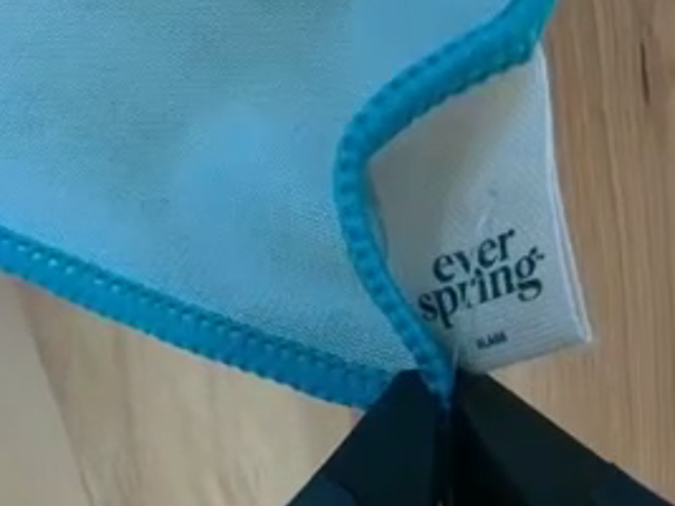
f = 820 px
The spot at pixel (297, 13) lies at roughly 14.0cm from the camera.
From the camera's viewpoint, the closer of the light blue towel at (49, 26) and the spot at pixel (484, 135) is the spot at pixel (484, 135).
Of the pair the spot at pixel (625, 150) and the white tag at (486, 266), the one farther out is the spot at pixel (625, 150).
Of the spot at pixel (347, 459) and the spot at pixel (663, 112), the camera is farther from the spot at pixel (663, 112).
